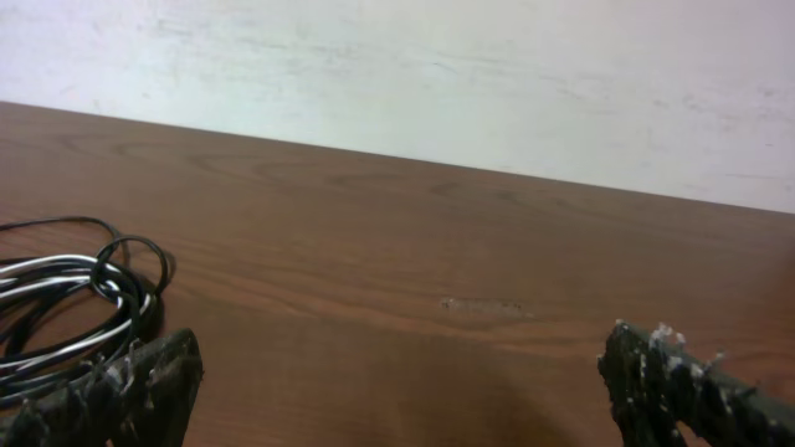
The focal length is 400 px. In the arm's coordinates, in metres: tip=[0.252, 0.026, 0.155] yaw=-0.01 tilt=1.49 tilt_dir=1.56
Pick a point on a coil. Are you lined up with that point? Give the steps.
Coil: pixel (75, 304)
Spot straight below the gripper: below the image
Error right in the image ~ -0.241 m
Error up in the image ~ 0.171 m
Image right, in the arm's axes = (cos(yaw), sin(yaw)) = (cos(-0.01), sin(-0.01)) = (1.000, -0.010)
Image up, in the arm's axes = (-sin(yaw), cos(yaw)) = (0.010, 1.000)
Move = error right * image right + error up * image up = -0.241 * (1.000, -0.010) + 0.171 * (0.010, 1.000) = (-0.239, 0.173) m
New position = tip + move = (0.252, 0.026) + (-0.239, 0.173) = (0.013, 0.199) m
Length of the move = sqrt((-0.239)**2 + 0.173**2) = 0.295 m
Lined up (within 0.02 m)? 0.295 >= 0.02, so no
